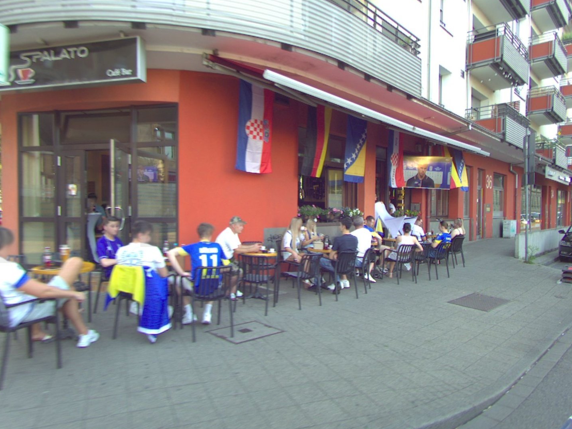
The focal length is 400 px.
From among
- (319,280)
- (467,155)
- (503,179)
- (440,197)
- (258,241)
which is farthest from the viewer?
(503,179)

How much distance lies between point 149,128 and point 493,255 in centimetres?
1102

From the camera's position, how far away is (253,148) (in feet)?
23.8

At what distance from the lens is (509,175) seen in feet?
67.6

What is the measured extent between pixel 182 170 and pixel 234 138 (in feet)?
3.67

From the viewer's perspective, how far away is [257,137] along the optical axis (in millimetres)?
7195

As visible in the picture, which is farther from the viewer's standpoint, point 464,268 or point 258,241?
point 464,268

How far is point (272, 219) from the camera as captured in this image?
795 cm

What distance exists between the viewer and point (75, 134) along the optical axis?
733 cm

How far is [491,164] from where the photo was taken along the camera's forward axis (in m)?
18.2

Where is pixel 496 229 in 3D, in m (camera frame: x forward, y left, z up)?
(19.39, -9.89, -0.68)

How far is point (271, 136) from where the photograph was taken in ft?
26.0

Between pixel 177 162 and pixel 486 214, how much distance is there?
15362 millimetres

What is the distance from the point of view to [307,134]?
8.25 metres

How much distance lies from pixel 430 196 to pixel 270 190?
23.6 ft

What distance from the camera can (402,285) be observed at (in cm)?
783

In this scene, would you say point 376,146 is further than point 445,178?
No

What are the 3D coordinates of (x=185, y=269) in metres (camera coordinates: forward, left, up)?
(4.49, 1.16, -0.61)

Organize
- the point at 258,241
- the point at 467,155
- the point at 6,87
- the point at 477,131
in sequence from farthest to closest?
1. the point at 467,155
2. the point at 477,131
3. the point at 258,241
4. the point at 6,87

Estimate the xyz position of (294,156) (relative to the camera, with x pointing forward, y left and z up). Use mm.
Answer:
(8438, -157, 1174)

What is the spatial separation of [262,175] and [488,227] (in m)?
14.0

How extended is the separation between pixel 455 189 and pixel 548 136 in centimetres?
1726

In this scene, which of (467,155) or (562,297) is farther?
(467,155)
